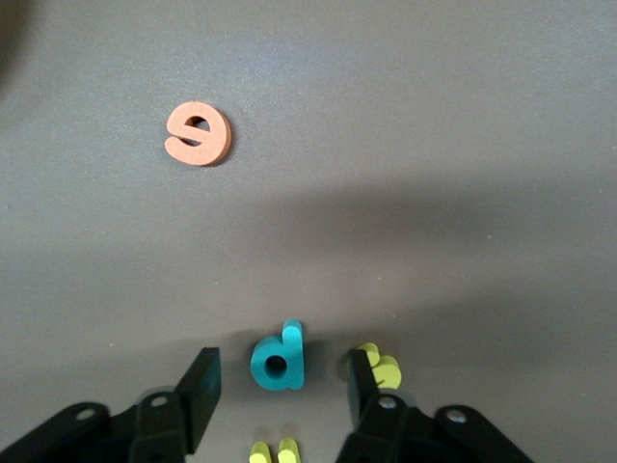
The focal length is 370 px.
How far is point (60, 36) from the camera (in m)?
0.15
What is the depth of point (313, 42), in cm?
15.3
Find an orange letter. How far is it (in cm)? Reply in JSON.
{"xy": [197, 133], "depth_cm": 15.2}
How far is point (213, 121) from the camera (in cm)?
15.1
